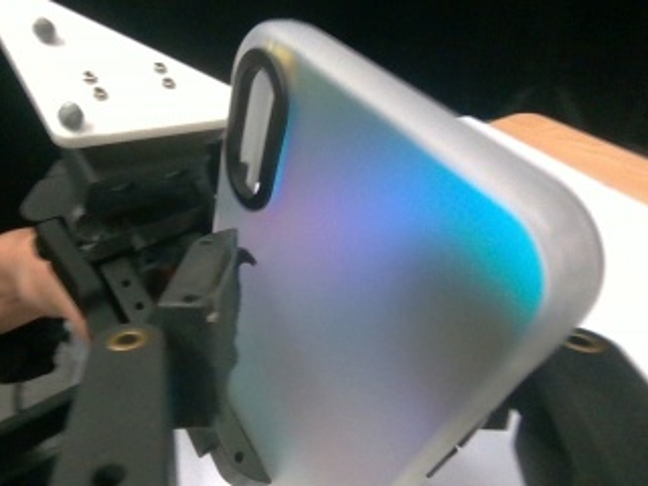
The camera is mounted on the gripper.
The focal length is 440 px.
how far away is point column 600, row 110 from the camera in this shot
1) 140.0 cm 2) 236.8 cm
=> 1) 140.0 cm
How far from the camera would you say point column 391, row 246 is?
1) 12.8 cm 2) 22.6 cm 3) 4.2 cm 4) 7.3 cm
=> 4) 7.3 cm
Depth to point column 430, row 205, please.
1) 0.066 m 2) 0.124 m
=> 1) 0.066 m
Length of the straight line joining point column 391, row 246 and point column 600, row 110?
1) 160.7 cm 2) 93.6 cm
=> 1) 160.7 cm
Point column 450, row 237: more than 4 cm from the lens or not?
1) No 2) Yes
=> 2) Yes
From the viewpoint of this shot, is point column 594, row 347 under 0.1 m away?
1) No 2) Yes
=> 2) Yes
